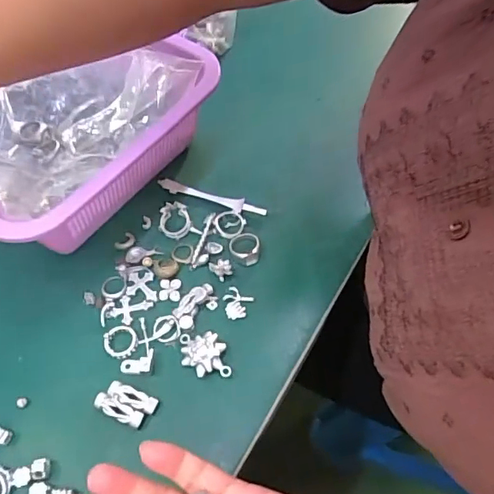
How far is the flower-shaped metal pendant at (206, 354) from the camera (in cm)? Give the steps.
Edge pixels: (180, 349), (225, 349)
Actual span ≈ 3.2 cm
Span in pixels = 225 - 180 = 45 px
Focal length ≈ 470 px
Distance = focal length · actual span / span in pixels = 470 · 3.2 / 45 = 33.4 cm
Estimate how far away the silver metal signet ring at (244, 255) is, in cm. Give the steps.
Edge pixels: (248, 232), (248, 266)
Actual span ≈ 2.7 cm
Span in pixels = 266 - 232 = 34 px
Distance = focal length · actual span / span in pixels = 470 · 2.7 / 34 = 37.3 cm
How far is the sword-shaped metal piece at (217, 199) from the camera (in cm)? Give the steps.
Edge pixels: (158, 183), (267, 212)
Actual span ≈ 9.7 cm
Span in pixels = √((267 - 158)² + (212 - 183)²) = 113 px
Distance = focal length · actual span / span in pixels = 470 · 9.7 / 113 = 40.3 cm
